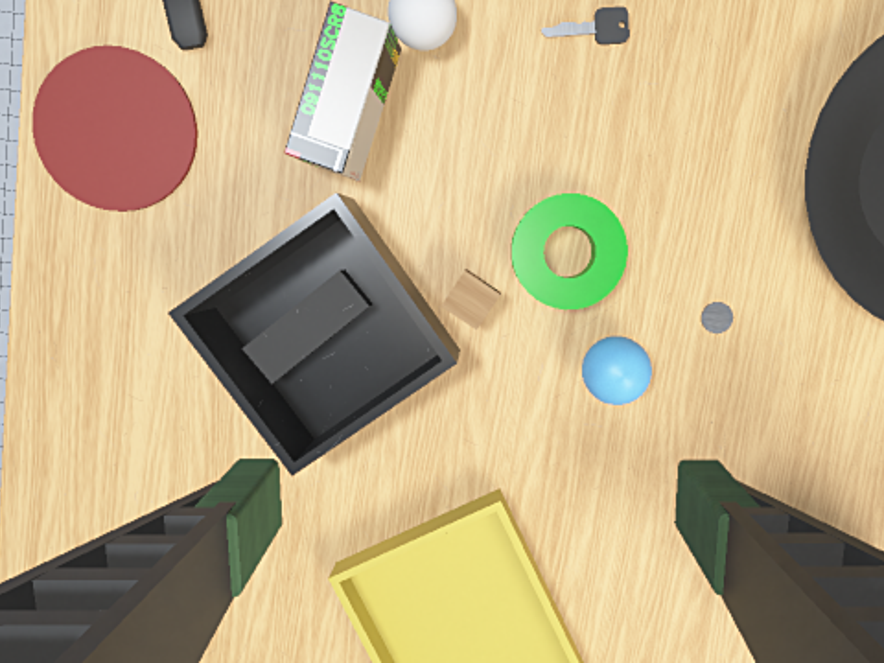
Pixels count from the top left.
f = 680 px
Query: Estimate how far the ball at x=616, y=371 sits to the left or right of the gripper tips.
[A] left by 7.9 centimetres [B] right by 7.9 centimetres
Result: B
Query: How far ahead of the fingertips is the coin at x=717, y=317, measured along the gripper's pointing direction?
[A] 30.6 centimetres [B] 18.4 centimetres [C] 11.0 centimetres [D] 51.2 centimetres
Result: A
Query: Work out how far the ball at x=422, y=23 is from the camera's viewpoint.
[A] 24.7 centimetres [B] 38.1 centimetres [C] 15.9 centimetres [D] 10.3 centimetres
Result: B
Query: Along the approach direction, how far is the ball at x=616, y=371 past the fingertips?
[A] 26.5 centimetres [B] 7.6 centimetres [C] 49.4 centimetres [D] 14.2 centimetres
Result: A
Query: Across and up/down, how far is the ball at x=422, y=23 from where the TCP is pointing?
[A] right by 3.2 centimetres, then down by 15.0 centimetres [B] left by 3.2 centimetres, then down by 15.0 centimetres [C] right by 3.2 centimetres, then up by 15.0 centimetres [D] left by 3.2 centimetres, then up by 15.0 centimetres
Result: D
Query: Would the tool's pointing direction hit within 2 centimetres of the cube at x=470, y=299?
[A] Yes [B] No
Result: A
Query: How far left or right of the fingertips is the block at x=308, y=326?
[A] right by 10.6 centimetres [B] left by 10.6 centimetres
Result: B
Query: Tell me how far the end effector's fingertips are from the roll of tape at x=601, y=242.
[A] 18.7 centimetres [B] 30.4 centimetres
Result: B
